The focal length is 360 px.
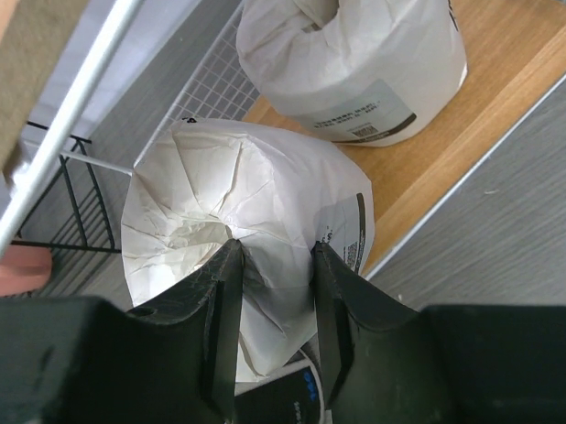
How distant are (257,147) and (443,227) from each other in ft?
0.567

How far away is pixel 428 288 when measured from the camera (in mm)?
247

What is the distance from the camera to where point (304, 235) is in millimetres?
130

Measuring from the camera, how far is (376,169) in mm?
268

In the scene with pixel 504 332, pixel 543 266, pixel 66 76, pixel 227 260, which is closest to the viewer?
pixel 504 332

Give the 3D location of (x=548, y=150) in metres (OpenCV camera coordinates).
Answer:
(0.167, -0.039, 0.221)

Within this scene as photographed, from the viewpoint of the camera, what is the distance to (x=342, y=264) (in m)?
0.115

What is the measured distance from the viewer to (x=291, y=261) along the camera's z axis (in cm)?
12.8

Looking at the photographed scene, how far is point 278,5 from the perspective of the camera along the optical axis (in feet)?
0.638

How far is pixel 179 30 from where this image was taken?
44.6cm

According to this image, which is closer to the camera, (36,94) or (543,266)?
(36,94)

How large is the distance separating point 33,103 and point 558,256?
26.0 cm

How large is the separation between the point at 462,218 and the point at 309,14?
0.536ft

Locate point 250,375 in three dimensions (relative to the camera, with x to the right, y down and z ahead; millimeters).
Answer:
(-12, 60, 132)

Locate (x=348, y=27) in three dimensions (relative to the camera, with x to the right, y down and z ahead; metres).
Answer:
(0.030, -0.085, 0.162)

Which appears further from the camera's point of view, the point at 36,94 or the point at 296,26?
the point at 296,26

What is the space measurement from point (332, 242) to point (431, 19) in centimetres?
11.6

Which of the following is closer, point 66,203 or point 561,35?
point 561,35

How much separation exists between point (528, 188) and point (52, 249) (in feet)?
1.883

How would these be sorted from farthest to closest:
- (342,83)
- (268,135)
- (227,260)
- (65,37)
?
(342,83) > (268,135) > (227,260) > (65,37)

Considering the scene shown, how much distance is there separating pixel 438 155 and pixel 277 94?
126 mm

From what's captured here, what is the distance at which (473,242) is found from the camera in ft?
0.775

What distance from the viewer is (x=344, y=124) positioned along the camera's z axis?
21.4 cm
